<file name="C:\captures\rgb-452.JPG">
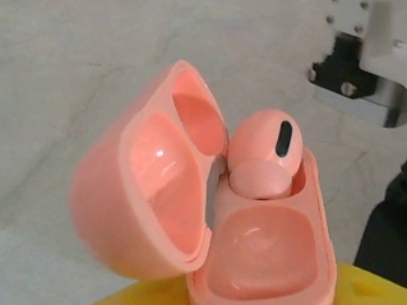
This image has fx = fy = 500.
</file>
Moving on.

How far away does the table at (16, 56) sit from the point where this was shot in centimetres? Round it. 37 cm
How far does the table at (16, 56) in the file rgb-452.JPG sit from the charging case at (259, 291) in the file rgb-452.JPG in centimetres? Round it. 35 cm
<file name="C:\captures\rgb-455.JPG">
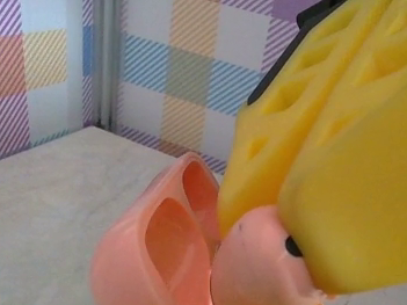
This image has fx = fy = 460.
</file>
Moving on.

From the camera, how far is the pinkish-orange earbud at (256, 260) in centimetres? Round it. 6 cm
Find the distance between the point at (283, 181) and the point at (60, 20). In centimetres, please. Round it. 79 cm
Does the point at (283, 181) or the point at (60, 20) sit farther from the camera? the point at (60, 20)
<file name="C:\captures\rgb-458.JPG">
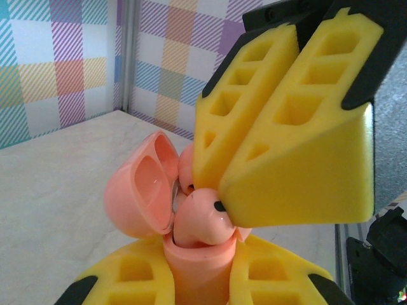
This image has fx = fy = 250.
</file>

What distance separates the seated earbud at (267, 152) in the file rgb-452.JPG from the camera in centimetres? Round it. 9 cm
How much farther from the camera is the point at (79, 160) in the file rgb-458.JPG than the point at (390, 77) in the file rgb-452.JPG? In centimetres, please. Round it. 38 cm
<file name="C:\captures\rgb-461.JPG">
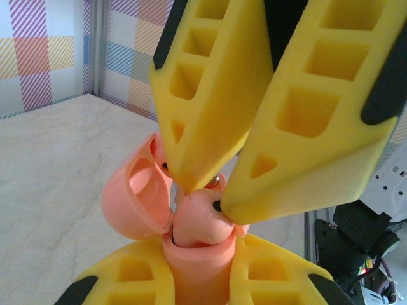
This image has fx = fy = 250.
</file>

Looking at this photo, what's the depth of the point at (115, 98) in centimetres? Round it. 86 cm
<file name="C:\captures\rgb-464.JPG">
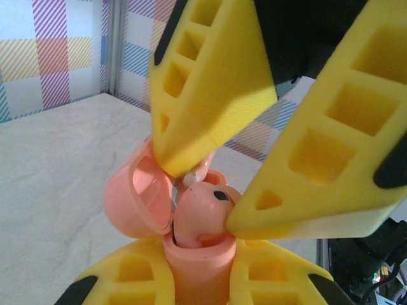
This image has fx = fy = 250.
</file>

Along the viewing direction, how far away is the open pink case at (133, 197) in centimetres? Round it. 7 cm
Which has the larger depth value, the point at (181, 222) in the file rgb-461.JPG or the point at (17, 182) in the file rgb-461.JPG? the point at (17, 182) in the file rgb-461.JPG
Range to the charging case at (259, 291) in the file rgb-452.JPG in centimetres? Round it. 7 cm
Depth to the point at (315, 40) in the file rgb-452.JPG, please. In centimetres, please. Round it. 40 cm
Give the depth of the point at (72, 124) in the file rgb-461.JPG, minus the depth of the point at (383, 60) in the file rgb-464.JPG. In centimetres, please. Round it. 57 cm
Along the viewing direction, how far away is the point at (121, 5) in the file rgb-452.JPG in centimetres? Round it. 42 cm
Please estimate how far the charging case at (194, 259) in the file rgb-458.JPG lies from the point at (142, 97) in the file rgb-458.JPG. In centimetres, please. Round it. 86 cm
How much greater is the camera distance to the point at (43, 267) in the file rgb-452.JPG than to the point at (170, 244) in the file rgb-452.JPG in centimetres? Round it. 21 cm
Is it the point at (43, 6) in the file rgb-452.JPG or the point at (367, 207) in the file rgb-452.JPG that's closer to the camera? the point at (367, 207) in the file rgb-452.JPG
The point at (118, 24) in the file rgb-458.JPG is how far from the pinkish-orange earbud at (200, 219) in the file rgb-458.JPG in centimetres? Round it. 83 cm
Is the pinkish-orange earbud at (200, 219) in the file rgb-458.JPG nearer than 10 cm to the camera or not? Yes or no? yes
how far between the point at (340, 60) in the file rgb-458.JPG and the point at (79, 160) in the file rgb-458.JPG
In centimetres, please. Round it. 59 cm
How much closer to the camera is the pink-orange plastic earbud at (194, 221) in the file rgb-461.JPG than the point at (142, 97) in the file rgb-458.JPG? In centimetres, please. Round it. 81 cm
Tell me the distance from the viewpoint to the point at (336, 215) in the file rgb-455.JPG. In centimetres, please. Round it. 5 cm
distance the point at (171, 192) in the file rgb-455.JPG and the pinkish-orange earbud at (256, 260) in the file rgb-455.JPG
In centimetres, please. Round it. 3 cm
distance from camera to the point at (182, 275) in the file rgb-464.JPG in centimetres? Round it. 7 cm
